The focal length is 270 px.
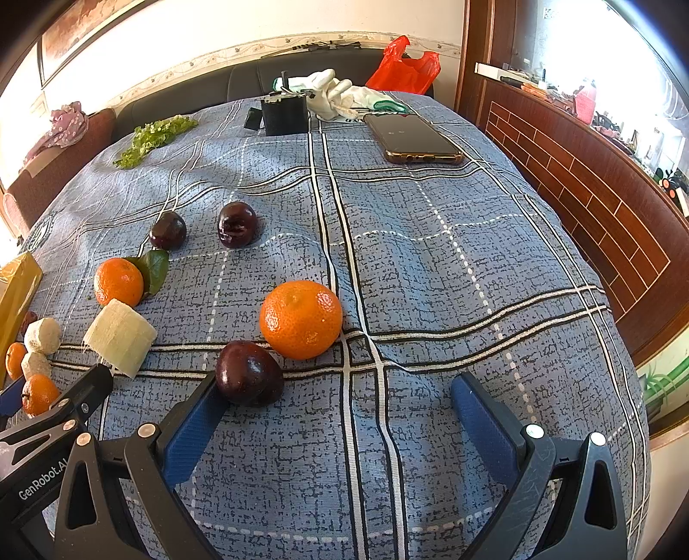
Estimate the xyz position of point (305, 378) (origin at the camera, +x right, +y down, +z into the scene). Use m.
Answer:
(-0.015, 0.035, 0.110)

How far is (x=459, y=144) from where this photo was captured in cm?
23.3

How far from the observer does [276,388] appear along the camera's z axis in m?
0.10

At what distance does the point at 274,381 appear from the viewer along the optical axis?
10.0 cm

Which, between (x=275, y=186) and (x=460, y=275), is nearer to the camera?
(x=460, y=275)

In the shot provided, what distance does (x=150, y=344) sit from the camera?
0.376 ft

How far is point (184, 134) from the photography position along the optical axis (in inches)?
14.02

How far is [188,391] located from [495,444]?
0.13 metres

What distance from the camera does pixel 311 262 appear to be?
142 mm

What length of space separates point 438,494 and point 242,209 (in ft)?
0.58

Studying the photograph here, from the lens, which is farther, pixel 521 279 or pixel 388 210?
pixel 388 210

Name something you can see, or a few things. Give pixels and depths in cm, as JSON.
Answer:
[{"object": "phone", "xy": [416, 138], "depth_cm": 23.1}]

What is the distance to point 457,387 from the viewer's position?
0.311ft

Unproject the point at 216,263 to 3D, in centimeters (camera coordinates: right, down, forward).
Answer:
(-7.9, -2.1, 15.6)

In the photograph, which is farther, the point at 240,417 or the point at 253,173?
the point at 253,173

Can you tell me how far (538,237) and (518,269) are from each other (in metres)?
0.04

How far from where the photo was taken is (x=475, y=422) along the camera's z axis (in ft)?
0.26

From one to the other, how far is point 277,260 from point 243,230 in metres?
0.03
